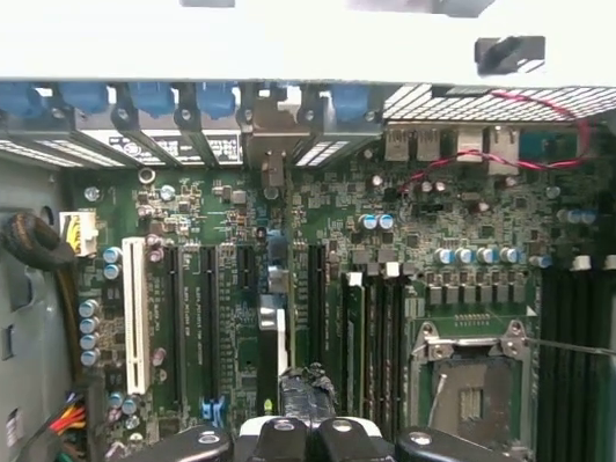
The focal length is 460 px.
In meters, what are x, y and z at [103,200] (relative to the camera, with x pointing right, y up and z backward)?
(-0.115, 0.017, -0.250)

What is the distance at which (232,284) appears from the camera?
0.854ft

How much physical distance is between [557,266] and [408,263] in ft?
0.321

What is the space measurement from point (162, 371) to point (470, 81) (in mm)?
220

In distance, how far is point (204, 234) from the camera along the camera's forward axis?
25.8cm

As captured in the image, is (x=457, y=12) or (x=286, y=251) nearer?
(x=286, y=251)

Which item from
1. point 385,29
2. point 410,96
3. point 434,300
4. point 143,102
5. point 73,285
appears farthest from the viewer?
point 434,300

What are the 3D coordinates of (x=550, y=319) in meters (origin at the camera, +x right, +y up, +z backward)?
(0.149, -0.054, -0.285)

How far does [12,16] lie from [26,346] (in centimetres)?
16.0

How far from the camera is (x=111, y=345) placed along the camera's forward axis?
252 millimetres

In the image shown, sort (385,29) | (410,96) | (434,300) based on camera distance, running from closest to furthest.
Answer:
(385,29), (410,96), (434,300)

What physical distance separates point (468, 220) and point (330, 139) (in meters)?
0.145

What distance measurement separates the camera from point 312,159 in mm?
223

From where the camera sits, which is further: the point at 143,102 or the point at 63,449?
the point at 63,449

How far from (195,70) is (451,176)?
0.652 ft

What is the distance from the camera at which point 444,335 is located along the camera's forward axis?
0.909ft

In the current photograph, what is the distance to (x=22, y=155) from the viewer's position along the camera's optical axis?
188 millimetres

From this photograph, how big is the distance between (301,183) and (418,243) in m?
0.078

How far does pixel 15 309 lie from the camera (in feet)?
0.648

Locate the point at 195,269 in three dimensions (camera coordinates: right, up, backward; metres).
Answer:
(-0.065, -0.022, -0.258)

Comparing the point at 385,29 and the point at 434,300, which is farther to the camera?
the point at 434,300

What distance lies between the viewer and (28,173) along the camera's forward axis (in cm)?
21.1

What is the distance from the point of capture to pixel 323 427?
11.1 centimetres
